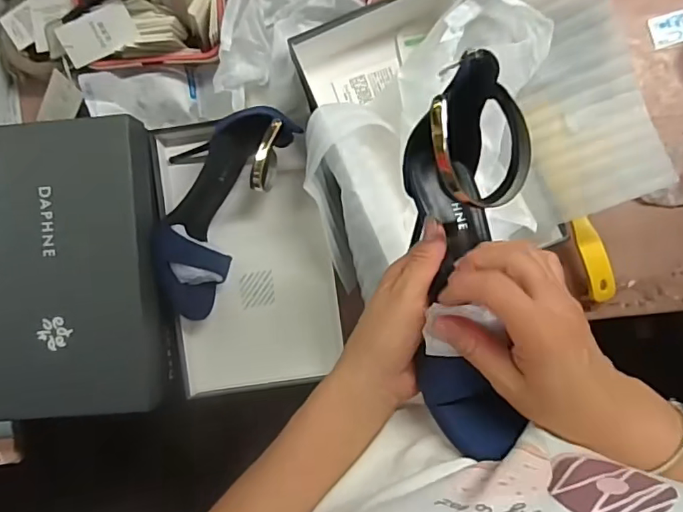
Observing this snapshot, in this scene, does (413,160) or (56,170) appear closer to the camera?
(413,160)

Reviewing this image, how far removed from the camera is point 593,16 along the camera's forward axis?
1.599 ft

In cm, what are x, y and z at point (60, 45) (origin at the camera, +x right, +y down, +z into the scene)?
(-29.8, -22.4, 56.3)

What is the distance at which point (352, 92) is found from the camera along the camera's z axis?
60.6 centimetres

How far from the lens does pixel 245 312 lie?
623 millimetres

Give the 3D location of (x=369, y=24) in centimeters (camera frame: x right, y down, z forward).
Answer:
(3.2, -26.1, 59.8)

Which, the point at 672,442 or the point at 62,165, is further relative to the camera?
the point at 62,165

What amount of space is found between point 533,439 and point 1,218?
52.5 cm

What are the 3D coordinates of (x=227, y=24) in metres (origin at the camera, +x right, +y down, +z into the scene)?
(-0.116, -0.236, 0.540)

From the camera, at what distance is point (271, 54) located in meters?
0.550

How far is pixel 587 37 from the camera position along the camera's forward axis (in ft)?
1.640

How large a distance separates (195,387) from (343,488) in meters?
0.312

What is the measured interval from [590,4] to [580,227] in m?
0.218

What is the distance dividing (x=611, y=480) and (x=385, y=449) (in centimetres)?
14.4

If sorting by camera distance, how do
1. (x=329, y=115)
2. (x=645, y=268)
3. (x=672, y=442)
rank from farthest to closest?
(x=645, y=268), (x=329, y=115), (x=672, y=442)

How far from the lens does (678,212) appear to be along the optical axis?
23.55 inches

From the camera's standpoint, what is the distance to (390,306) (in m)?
0.347

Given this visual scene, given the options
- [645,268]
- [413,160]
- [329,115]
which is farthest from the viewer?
[645,268]

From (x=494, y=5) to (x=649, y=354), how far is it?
1.016 metres

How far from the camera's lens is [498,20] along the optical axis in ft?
1.642

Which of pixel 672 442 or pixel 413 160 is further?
pixel 413 160

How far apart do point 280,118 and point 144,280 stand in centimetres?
21.4

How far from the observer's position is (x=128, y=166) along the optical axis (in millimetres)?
532
